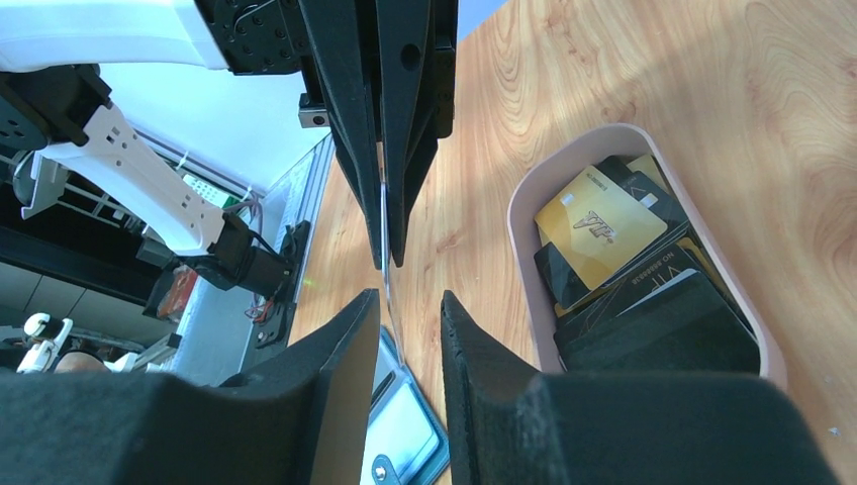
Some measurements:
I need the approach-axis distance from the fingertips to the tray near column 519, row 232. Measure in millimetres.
115 mm along the approach axis.
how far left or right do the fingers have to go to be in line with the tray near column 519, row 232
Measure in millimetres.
Just about 71 mm right.
